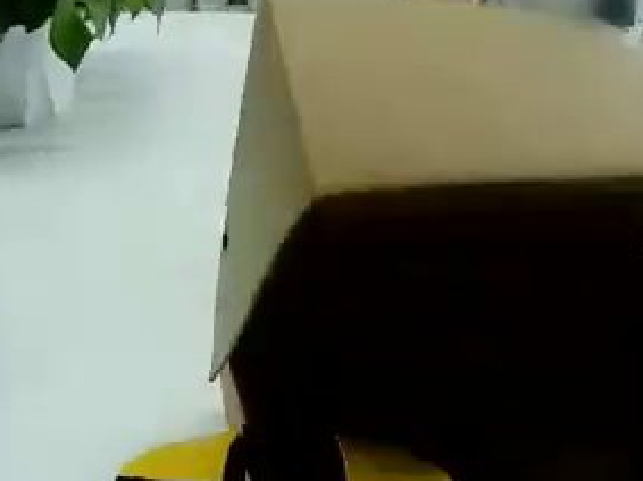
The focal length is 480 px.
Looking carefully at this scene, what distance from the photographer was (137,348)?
28.3cm

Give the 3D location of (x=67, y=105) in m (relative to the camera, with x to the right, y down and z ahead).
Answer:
(-0.321, -0.169, 0.527)

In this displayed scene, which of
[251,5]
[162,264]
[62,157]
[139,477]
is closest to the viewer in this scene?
[139,477]

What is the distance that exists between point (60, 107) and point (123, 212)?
0.799ft

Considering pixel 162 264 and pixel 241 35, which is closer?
pixel 162 264

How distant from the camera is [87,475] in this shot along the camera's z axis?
0.692ft

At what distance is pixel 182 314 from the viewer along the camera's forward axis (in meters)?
0.31

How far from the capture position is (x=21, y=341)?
26.6cm

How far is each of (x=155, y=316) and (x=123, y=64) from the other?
0.51m

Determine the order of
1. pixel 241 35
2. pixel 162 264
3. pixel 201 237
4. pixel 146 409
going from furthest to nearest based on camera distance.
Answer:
pixel 241 35 > pixel 201 237 > pixel 162 264 > pixel 146 409

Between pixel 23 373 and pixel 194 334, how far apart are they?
0.12 metres

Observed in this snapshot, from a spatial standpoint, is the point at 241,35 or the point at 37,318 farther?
the point at 241,35

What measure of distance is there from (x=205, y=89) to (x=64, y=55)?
239 millimetres

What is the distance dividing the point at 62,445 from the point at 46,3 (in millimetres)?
409

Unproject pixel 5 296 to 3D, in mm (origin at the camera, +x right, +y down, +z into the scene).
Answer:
(-228, 44, 292)

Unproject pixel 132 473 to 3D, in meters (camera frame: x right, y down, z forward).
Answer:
(-0.037, 0.047, 0.083)

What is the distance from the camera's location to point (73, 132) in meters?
0.48

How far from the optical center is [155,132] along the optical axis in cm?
49.8

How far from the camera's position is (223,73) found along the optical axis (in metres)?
0.65

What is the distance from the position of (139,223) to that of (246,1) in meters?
2.67

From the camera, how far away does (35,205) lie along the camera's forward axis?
0.37 metres

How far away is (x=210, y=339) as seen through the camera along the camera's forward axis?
29.9 cm

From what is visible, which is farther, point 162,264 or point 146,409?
point 162,264
